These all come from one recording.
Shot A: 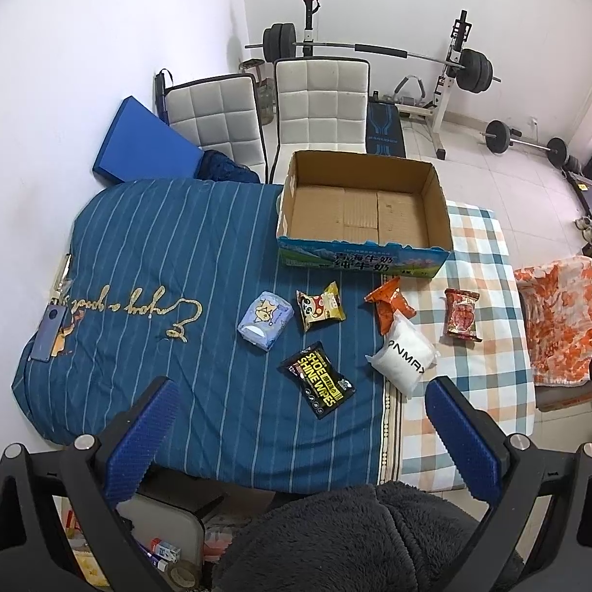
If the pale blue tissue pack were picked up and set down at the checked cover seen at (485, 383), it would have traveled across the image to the right.
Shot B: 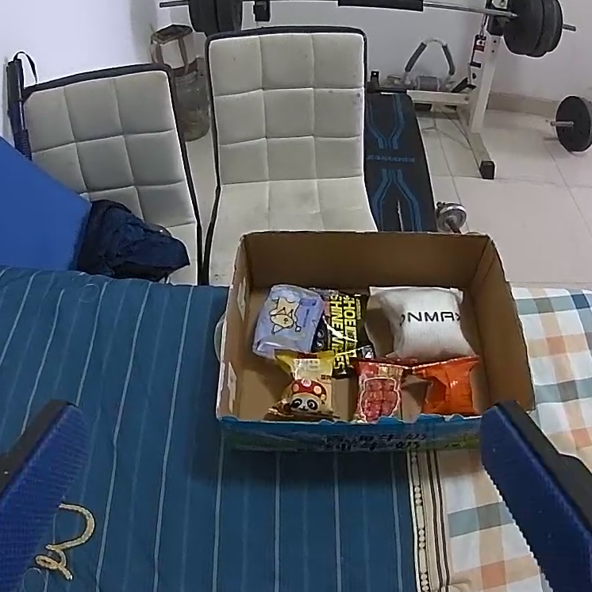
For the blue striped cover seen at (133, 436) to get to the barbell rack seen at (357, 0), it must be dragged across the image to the right.
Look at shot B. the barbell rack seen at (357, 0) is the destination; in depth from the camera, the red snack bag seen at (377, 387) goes farther
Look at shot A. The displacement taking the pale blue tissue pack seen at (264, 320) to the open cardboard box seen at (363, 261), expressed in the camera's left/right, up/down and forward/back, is 7.3 in to the right, 4.3 in up and 0.9 in forward.
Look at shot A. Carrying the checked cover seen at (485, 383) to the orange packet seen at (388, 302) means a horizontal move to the left in the frame.
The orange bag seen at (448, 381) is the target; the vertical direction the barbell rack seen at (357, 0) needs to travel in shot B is down.
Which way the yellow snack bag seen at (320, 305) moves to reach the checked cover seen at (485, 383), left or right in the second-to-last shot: right.
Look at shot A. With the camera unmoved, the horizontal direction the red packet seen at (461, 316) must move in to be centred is left.
